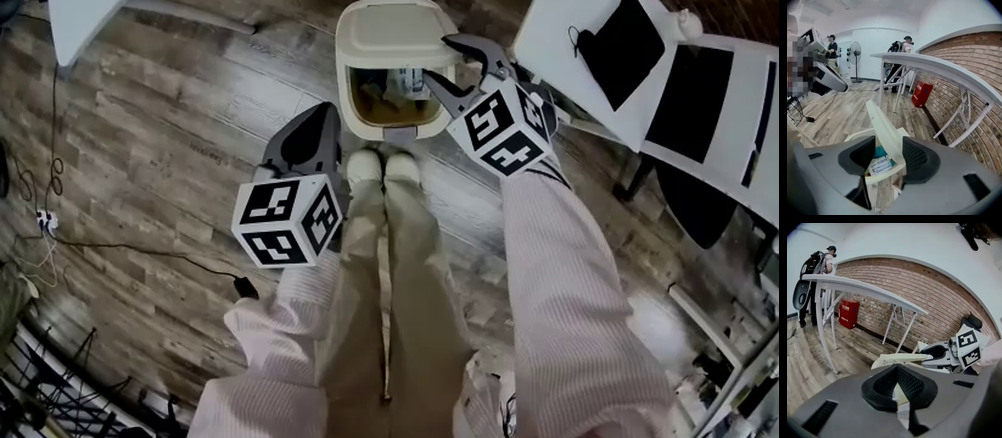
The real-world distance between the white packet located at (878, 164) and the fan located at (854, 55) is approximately 277 cm.
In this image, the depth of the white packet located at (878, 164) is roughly 36 cm.
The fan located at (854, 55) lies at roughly 151 cm from the camera.
